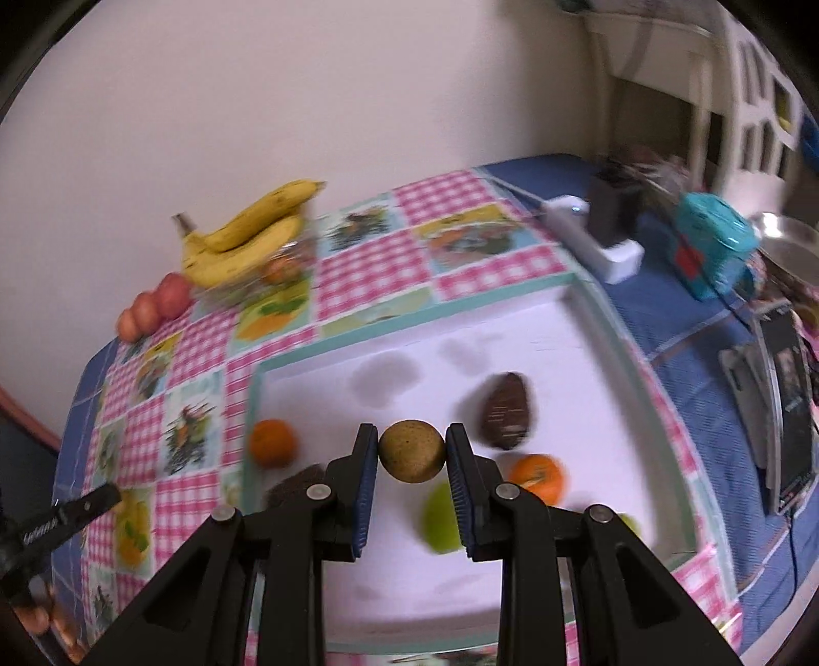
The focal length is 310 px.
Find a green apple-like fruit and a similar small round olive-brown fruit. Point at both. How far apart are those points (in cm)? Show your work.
Green apple-like fruit: pixel (439, 523), depth: about 15.3 cm
Similar small round olive-brown fruit: pixel (410, 447), depth: about 10.8 cm
Offset across the image: about 6.2 cm
Depth offset = 15.3 - 10.8 = 4.5 cm
Distance = sqrt(offset across the image^2 + depth offset^2) = sqrt(6.2^2 + 4.5^2) = 7.7 cm
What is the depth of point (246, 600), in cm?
5.0
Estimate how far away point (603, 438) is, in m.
0.18
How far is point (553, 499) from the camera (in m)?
0.15
